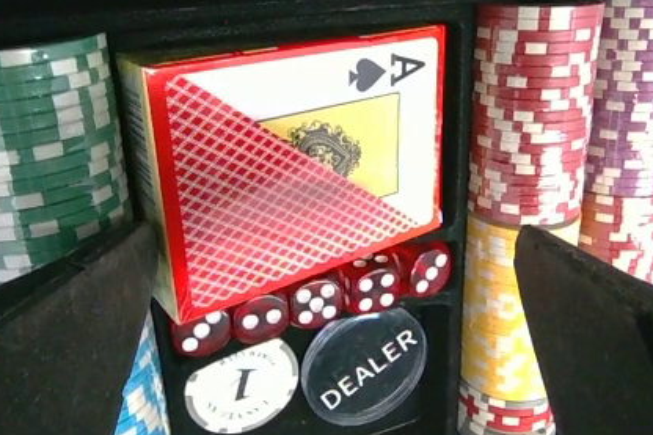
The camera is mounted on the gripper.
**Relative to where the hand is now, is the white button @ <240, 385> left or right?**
left

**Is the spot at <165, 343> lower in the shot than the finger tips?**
yes

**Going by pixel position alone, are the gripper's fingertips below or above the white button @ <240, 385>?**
above

